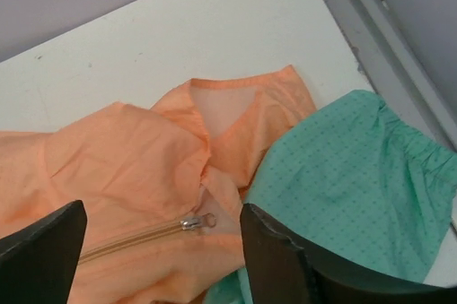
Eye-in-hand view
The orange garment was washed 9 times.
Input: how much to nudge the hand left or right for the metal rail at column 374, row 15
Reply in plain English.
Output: Roughly 19.6 centimeters to the right for the metal rail at column 374, row 15.
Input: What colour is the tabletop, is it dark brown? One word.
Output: White
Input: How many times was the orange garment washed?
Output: 9 times
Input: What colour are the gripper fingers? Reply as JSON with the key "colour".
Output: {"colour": "black"}
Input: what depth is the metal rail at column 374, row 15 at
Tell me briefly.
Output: Looks like 33.7 centimeters.
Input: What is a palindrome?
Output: A palindrome is a word or phrase that reads the same forwards and backwards.
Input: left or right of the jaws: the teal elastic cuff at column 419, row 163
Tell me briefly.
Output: Right, judging by the image.
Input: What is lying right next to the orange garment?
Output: A teal patterned cloth
